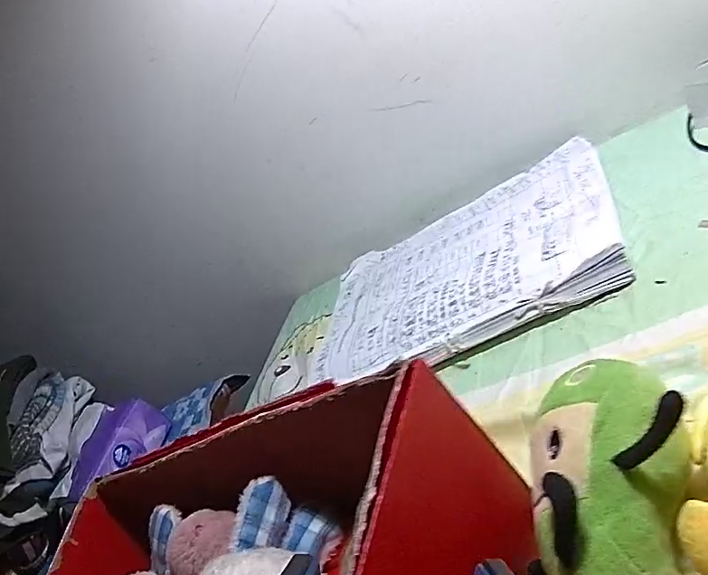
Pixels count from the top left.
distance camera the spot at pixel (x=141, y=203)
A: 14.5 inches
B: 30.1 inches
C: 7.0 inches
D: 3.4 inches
B
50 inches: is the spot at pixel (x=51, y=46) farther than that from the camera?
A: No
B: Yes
A
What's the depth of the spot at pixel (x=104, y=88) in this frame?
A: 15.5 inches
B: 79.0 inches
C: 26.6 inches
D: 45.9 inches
C
